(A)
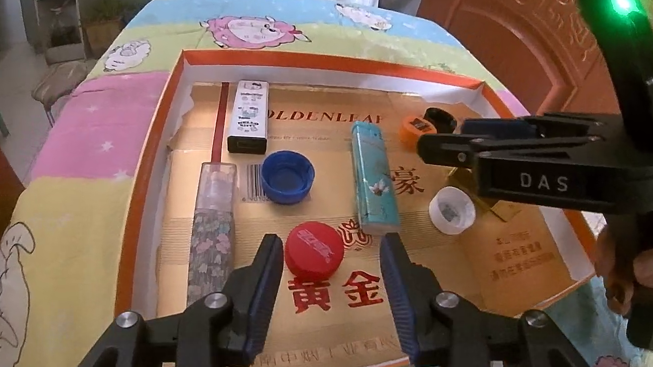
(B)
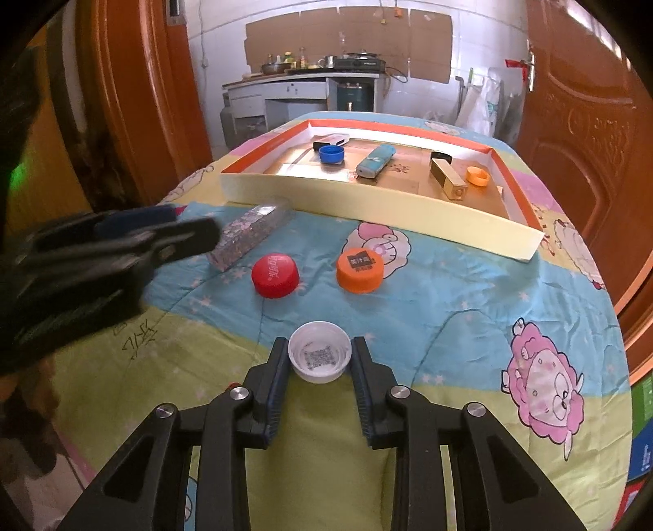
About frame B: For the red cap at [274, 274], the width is 29 millimetres.
